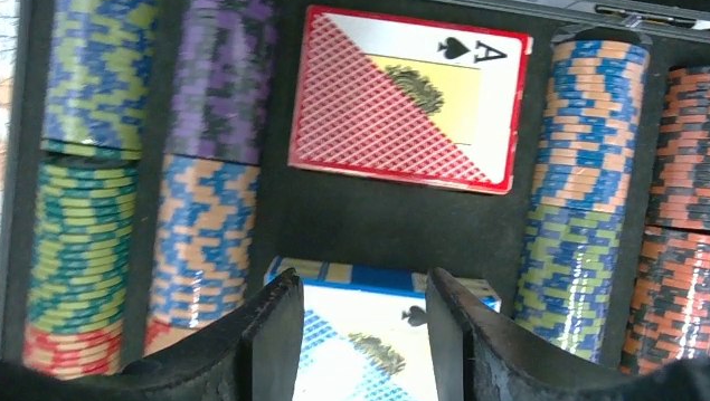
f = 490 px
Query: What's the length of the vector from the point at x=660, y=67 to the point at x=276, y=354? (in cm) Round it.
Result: 20cm
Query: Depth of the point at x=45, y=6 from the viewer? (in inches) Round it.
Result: 8in
